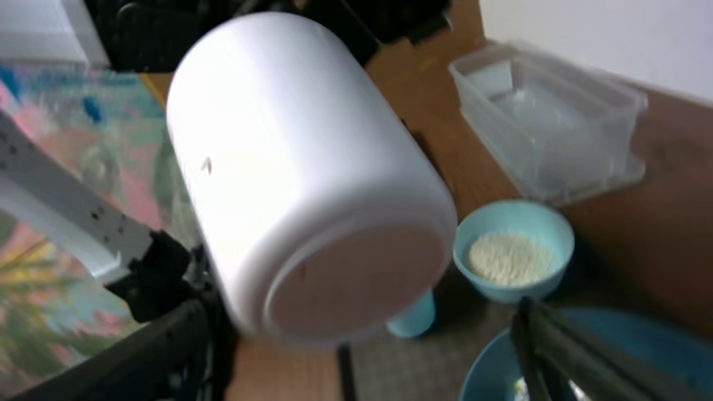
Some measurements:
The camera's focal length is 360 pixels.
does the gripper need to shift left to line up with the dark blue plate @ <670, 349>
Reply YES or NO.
NO.
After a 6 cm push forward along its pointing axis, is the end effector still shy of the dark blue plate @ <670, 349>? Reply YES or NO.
YES.
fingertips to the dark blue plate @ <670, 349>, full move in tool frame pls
Right: 23.6 cm, down: 14.2 cm and forward: 12.7 cm.
